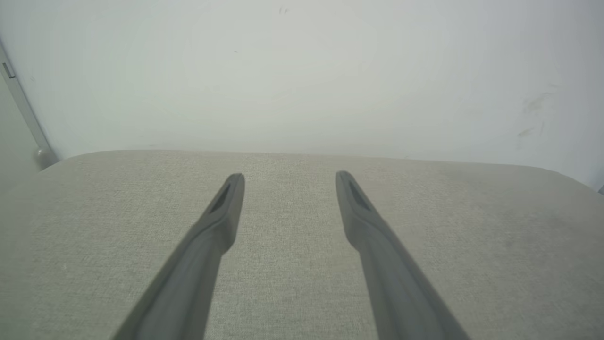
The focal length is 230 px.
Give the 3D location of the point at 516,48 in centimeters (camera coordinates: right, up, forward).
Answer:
(55.0, 28.9, 55.8)

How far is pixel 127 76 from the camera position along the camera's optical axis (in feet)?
1.82

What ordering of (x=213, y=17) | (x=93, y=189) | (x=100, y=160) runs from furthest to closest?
(x=213, y=17), (x=100, y=160), (x=93, y=189)

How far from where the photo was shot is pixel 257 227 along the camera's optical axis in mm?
275

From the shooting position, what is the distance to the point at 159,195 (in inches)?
12.38

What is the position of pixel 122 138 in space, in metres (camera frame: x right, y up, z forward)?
(-0.501, 0.066, 0.639)

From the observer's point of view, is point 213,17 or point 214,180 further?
point 213,17

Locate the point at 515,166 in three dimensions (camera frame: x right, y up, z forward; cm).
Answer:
(48.7, -1.1, 50.5)

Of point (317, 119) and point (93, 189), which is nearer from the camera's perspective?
point (93, 189)

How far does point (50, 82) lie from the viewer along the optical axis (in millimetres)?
551

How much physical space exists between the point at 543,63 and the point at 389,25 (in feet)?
1.48

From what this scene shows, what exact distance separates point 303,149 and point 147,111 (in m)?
0.43

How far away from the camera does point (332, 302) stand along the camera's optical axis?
0.21 metres

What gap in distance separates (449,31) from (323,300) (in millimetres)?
638

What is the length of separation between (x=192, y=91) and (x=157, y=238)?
43.4cm

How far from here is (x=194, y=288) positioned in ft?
0.20

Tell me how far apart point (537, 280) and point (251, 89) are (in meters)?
0.60

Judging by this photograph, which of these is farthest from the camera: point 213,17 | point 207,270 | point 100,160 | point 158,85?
point 158,85

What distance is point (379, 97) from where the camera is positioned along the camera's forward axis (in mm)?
605

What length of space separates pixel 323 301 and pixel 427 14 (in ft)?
2.02

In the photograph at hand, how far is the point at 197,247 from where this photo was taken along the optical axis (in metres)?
0.07

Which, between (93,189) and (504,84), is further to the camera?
(504,84)

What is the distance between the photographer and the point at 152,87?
570 mm
